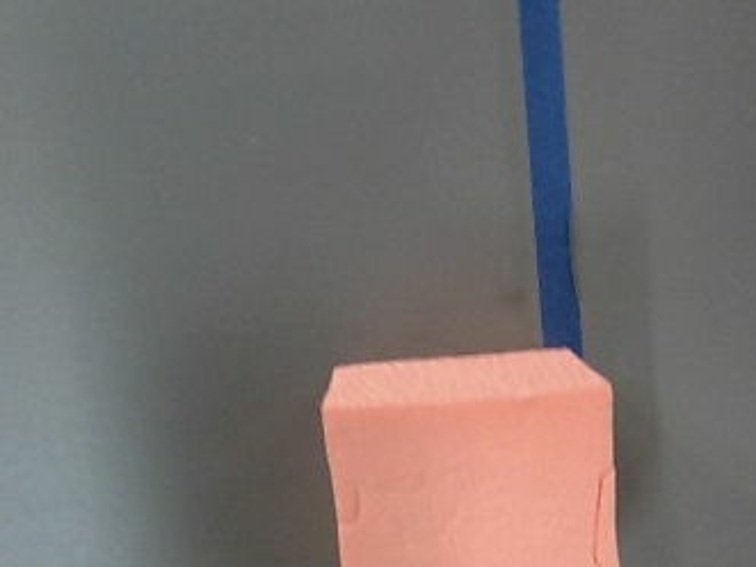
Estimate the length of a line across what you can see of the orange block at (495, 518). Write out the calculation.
True size ≈ 5.8 cm
Opposite edges: (340, 529), (613, 510)
Size in pixels = √((613 − 340)² + (529 − 510)²) = 274 px
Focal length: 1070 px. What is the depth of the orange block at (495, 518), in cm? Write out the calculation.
Distance = focal length × true size ÷ size in pixels = 1070 × 5.8 ÷ 274 = 22.6 cm
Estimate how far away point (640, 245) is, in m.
0.273
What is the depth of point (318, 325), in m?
0.275
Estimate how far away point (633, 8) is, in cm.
26.2
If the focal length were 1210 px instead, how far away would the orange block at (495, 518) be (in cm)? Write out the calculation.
Distance = focal length × true size ÷ size in pixels = 1210 × 5.8 ÷ 274 = 25.6 cm
